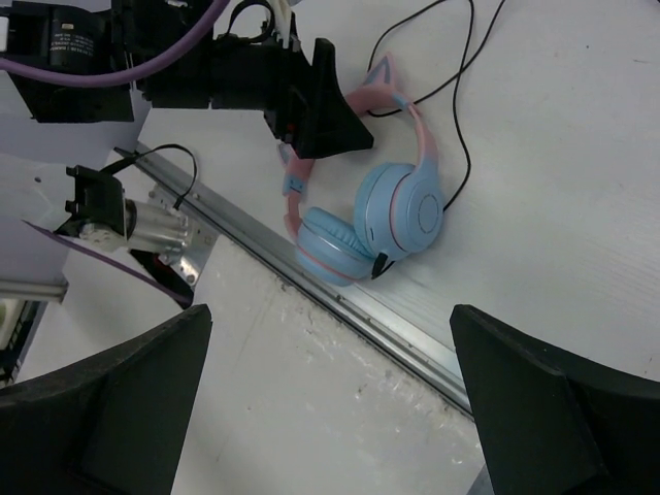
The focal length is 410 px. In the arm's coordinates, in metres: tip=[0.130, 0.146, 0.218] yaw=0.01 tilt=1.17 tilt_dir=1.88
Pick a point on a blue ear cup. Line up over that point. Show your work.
Blue ear cup: at (331, 252)
Where the gripper would land: (494, 330)
Error right in the image ≈ -0.115 m
Error up in the image ≈ 0.070 m
Image right, in the arm's axes = (cos(yaw), sin(yaw)) = (cos(0.01), sin(0.01)) = (1.000, 0.010)
Image up, in the arm's axes = (-sin(yaw), cos(yaw)) = (-0.010, 1.000)
Move = error right × image right + error up × image up = -0.115 × (1.000, 0.010) + 0.070 × (-0.010, 1.000) = (-0.116, 0.069) m
Target = tip + move = (0.130, 0.146) + (-0.116, 0.069) = (0.014, 0.215) m
Distance to move = √((-0.116)² + 0.069²) = 0.135 m
Lined up before moving (within 0.02 m)? 0.135 ≥ 0.02, so no
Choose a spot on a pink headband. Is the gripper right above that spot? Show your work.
Pink headband: at (378, 92)
Where the gripper would land: (494, 330)
Error right in the image ≈ -0.081 m
Error up in the image ≈ 0.239 m
Image right, in the arm's axes = (cos(yaw), sin(yaw)) = (cos(0.01), sin(0.01)) = (1.000, 0.010)
Image up, in the arm's axes = (-sin(yaw), cos(yaw)) = (-0.010, 1.000)
Move = error right × image right + error up × image up = -0.081 × (1.000, 0.010) + 0.239 × (-0.010, 1.000) = (-0.083, 0.238) m
Target = tip + move = (0.130, 0.146) + (-0.083, 0.238) = (0.047, 0.384) m
Distance to move = √((-0.083)² + 0.238²) = 0.252 m
Lined up (within 0.02 m)? 0.252 ≥ 0.02, so no
